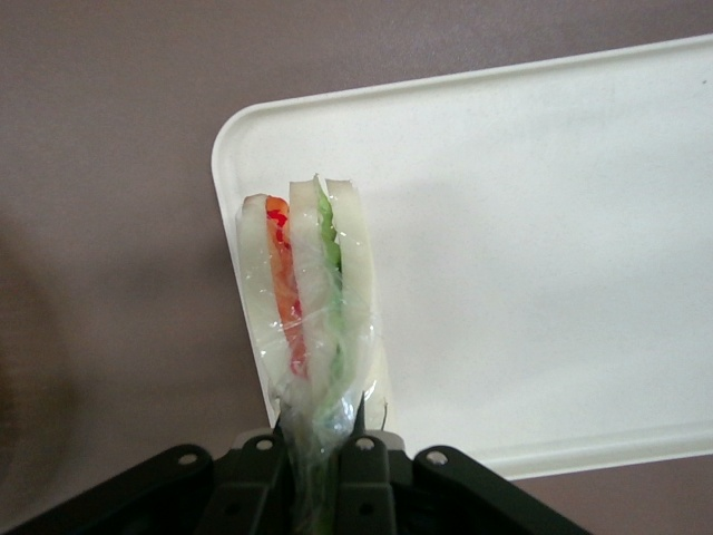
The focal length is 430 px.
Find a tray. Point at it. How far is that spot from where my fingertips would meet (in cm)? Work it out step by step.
Where the fingertips would meet: at (327, 411), depth ~ 16.3 cm
Tray: at (535, 246), depth ~ 26.6 cm
Ahead = object depth - fingertip depth = 26.6 - 16.3 = 10.3 cm
Right of the fingertips ~ 12.0 cm
Down from the fingertips ~ -6.9 cm
Distance = sqrt(ahead**2 + right**2 + down**2) = sqrt(10.3**2 + 12.0**2 + (-6.9)**2) = 17.3 cm
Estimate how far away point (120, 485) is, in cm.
9.9
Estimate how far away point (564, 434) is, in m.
0.301
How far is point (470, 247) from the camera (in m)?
0.265
